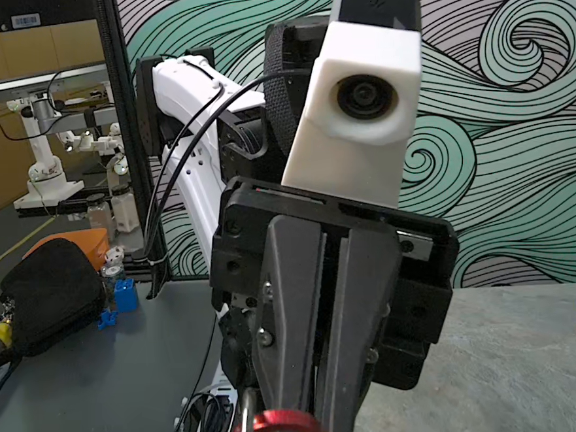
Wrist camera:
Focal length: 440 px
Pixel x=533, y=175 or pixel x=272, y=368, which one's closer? pixel x=272, y=368
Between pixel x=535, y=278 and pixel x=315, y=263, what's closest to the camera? pixel x=315, y=263
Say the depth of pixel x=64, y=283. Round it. 28 inches
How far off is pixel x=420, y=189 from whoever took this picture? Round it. 30 inches
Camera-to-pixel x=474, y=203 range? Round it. 30 inches
